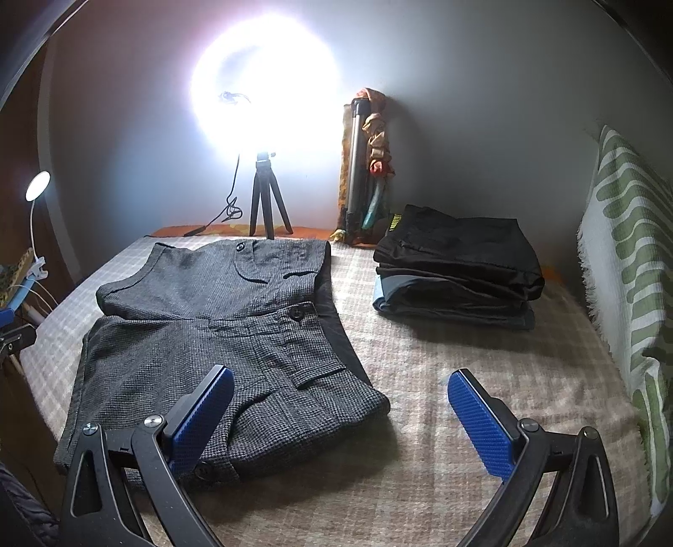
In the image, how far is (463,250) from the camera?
0.316 meters

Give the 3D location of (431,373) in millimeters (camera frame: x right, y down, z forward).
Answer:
(97, 85, 251)

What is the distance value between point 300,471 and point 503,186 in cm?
55.4

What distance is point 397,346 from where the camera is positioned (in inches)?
11.15

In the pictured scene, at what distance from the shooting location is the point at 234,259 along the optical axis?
15.98 inches

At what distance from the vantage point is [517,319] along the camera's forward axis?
281 mm

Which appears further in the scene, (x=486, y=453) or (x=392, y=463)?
(x=392, y=463)

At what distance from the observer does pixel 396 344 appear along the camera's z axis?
11.25 inches

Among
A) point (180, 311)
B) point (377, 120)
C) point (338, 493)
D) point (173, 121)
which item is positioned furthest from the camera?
point (173, 121)

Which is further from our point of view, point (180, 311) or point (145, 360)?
point (180, 311)

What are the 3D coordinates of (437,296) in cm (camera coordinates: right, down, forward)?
(11.4, 0.6, 28.9)

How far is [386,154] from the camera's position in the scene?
39.3 cm

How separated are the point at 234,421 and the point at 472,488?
20.7 centimetres

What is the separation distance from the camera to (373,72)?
1.142 feet

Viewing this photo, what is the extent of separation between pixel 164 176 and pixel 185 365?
0.613m

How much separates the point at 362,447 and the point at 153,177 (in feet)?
2.684

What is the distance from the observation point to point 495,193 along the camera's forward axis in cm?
42.2
